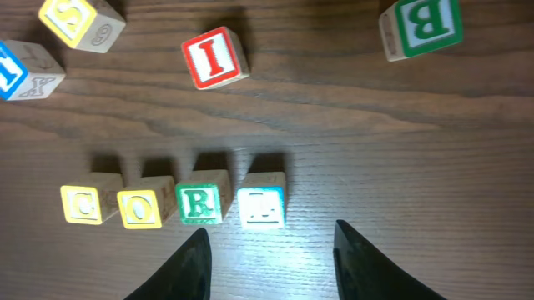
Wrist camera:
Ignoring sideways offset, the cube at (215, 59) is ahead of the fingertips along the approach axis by 96mm.
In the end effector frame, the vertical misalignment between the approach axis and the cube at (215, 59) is 53mm up.
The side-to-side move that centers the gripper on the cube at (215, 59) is 30mm left.
